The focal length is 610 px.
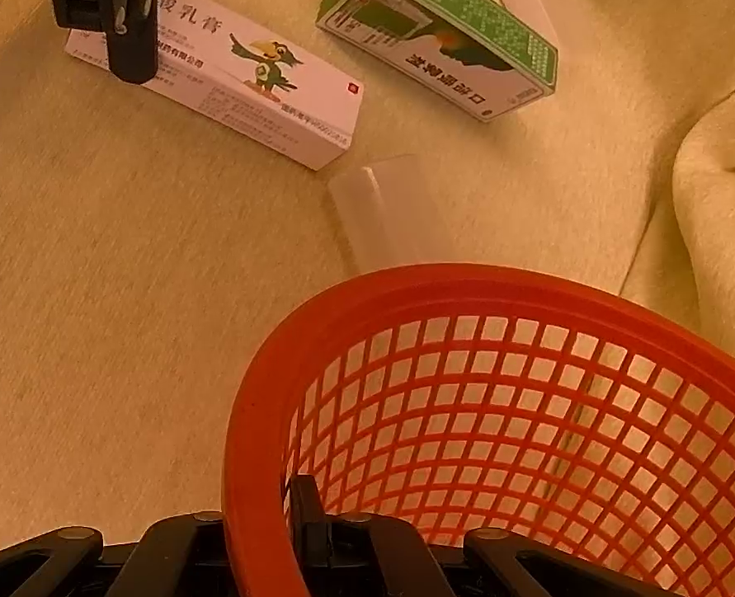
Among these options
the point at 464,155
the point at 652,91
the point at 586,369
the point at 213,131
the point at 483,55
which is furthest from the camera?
the point at 652,91

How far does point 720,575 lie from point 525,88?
0.804ft

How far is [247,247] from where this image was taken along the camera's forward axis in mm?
254

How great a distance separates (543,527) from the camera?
0.23m

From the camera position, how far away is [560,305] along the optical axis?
19.8 centimetres

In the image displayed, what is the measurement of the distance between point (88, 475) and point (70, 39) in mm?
174

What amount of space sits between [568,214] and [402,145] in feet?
0.45

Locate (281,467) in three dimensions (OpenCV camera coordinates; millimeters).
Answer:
(-15, 29, 103)

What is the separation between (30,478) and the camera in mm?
195

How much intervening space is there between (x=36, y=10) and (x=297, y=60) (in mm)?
115

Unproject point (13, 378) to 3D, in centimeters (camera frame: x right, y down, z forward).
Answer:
(-12.8, 2.8, 19.6)

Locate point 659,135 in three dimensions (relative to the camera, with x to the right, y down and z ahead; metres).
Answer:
(0.249, -0.139, 0.466)

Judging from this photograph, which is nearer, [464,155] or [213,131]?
[213,131]

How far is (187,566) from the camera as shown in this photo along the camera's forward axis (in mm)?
77

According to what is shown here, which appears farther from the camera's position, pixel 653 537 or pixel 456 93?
pixel 456 93

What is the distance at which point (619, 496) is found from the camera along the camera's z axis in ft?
0.72

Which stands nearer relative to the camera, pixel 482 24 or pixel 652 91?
pixel 482 24

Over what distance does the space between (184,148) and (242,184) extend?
1.15 inches

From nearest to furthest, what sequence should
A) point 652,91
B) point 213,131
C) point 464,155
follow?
point 213,131, point 464,155, point 652,91

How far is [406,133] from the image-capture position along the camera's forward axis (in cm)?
31.2

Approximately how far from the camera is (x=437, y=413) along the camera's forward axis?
0.650ft

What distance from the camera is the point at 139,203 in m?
0.23

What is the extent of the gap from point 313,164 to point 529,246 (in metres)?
0.15
